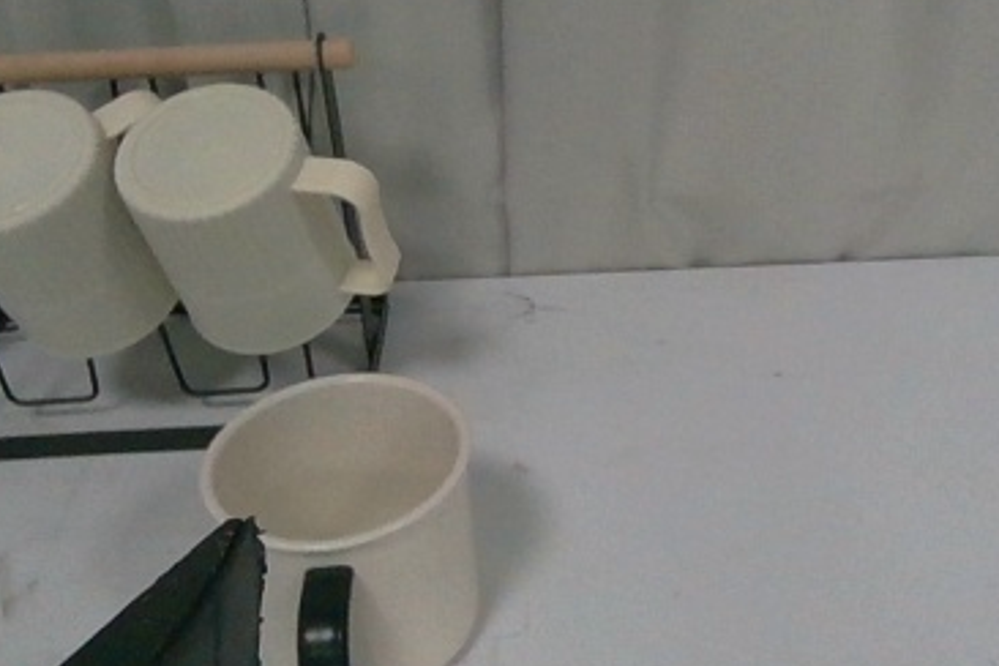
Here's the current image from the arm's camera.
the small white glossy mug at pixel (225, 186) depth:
0.424 metres.
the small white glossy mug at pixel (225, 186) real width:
0.084 metres.
